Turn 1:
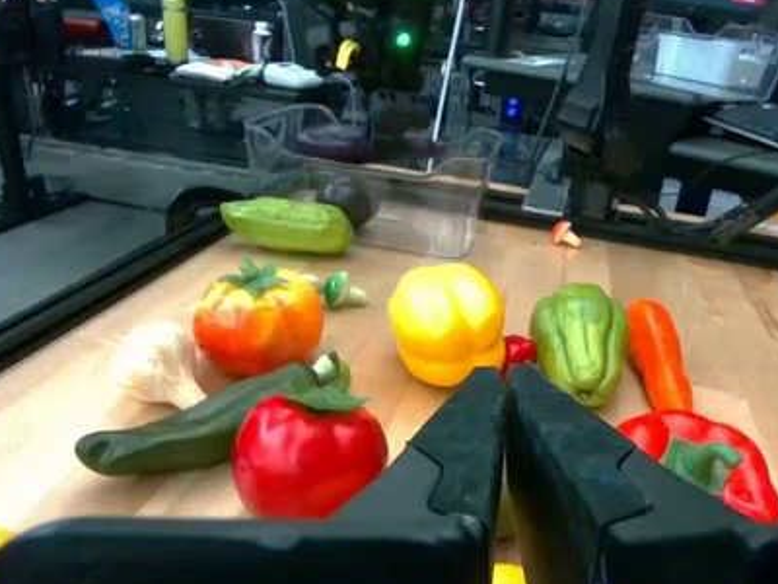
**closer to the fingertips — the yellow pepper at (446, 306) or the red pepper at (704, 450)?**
red pepper

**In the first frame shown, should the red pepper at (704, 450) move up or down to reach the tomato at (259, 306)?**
up

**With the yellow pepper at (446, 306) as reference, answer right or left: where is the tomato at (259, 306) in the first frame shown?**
left

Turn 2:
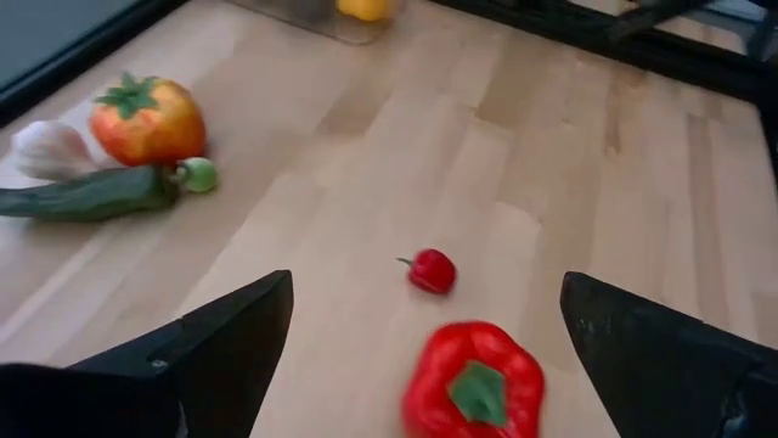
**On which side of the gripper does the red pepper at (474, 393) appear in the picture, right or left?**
right

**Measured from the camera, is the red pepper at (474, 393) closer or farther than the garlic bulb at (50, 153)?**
closer

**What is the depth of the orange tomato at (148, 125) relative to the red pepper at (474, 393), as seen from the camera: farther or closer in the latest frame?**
farther

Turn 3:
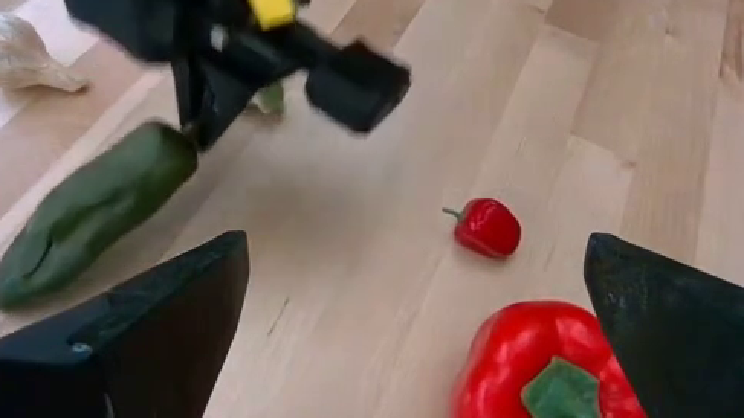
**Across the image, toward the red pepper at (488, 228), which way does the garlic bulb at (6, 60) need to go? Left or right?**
right

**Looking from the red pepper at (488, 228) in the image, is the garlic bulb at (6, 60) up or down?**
up

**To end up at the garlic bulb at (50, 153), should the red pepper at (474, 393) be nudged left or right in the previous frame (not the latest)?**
left

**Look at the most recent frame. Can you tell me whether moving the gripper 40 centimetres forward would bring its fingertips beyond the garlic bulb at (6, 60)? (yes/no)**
Yes.

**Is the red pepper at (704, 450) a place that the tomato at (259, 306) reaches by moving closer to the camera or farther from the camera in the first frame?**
closer

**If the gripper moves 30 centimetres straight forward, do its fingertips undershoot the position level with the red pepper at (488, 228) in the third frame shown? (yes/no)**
No.

